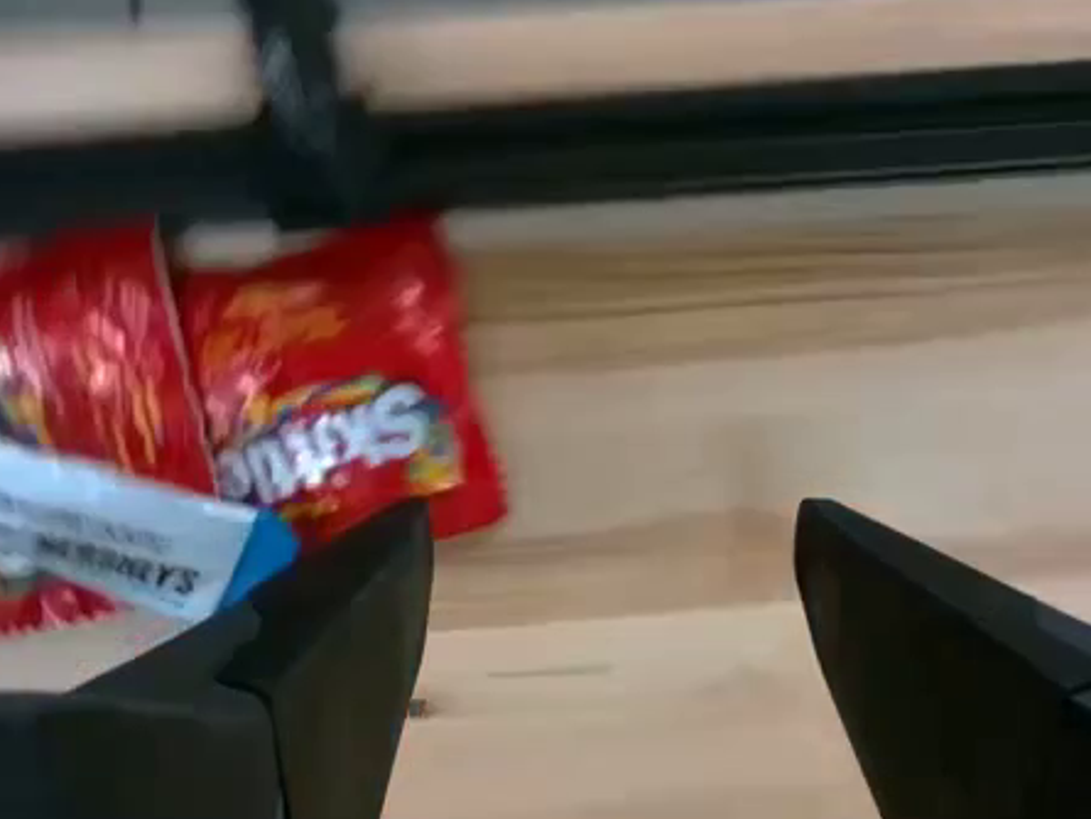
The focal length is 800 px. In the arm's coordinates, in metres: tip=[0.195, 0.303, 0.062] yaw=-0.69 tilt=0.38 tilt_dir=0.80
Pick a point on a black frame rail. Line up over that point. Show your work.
Black frame rail: pixel (744, 136)
Spot straight below the gripper: (586, 493)
Error right in the image ≈ 0.033 m
Error up in the image ≈ 0.078 m
Image right, in the arm's axes = (cos(yaw), sin(yaw)) = (cos(-0.69), sin(-0.69)) = (0.771, -0.637)
Image up, in the arm's axes = (-sin(yaw), cos(yaw)) = (0.637, 0.771)
Move = error right * image right + error up * image up = 0.033 * (0.771, -0.637) + 0.078 * (0.637, 0.771) = (0.075, 0.039) m
New position = tip + move = (0.195, 0.303) + (0.075, 0.039) = (0.270, 0.342) m
Distance to move = sqrt(0.075^2 + 0.039^2) = 0.085 m
Lined up already (within 0.02 m)? 0.085 >= 0.02, so no
